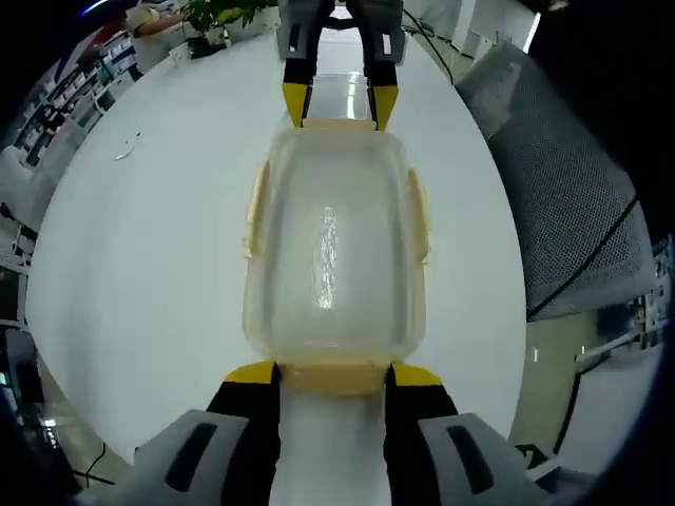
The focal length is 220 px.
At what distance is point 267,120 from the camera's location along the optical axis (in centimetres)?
22.6

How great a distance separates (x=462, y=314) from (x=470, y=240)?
0.229ft

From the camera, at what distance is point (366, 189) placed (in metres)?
0.18

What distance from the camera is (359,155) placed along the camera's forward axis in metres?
0.19

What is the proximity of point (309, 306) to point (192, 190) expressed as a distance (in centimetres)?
17.6

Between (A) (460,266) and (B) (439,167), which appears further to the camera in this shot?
(B) (439,167)

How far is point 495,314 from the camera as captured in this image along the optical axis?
0.16m

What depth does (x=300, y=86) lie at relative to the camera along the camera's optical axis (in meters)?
0.13

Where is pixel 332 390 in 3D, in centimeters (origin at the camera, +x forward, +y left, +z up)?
(11.4, 0.1, -7.5)

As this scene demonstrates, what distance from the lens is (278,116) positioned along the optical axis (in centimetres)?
22.8

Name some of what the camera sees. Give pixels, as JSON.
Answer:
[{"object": "plant", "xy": [216, 16]}, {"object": "grey mesh chair", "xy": [575, 190]}, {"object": "clear plastic container", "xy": [332, 242]}, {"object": "white table", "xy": [137, 275]}]

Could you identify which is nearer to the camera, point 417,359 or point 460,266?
point 417,359

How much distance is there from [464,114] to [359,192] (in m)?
0.26

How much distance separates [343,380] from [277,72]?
444 millimetres

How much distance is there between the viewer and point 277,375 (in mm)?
104

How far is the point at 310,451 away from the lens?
0.407ft

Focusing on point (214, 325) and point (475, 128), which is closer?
point (214, 325)

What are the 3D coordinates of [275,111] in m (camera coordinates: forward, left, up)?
(0.233, 0.075, 0.192)
